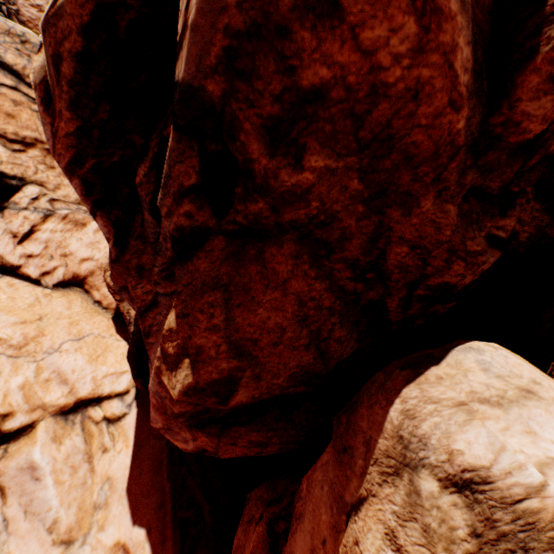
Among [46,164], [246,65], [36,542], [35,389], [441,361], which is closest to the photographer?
[246,65]

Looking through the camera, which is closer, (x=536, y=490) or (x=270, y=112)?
(x=536, y=490)

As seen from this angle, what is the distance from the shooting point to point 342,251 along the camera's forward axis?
3689 millimetres

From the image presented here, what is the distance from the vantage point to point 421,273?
3.80 m

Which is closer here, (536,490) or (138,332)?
(536,490)

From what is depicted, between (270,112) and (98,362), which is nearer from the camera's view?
(270,112)

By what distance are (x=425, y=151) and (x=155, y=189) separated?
156 inches

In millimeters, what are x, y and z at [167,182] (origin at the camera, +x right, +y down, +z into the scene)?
(-1219, -1055, 3084)

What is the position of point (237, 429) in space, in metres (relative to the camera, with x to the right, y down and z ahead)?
(-0.65, 2.52, 4.57)

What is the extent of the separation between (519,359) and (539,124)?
103 inches

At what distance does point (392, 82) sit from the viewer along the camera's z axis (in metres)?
2.35

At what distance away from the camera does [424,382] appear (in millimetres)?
2336

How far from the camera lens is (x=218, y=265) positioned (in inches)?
134

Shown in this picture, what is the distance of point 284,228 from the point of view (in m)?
3.34

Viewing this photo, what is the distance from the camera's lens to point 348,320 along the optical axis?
3.96 m

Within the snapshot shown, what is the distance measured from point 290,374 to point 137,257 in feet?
16.9

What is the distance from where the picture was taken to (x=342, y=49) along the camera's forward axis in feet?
7.14

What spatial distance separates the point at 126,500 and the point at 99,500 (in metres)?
1.05

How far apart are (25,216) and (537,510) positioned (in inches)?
783

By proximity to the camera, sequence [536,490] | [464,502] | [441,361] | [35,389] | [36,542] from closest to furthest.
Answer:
1. [536,490]
2. [464,502]
3. [441,361]
4. [36,542]
5. [35,389]

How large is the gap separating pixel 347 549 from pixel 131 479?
27.2 feet

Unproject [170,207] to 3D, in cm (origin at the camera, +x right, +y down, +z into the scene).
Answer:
(-123, -81, 321)

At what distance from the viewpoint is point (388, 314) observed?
163 inches
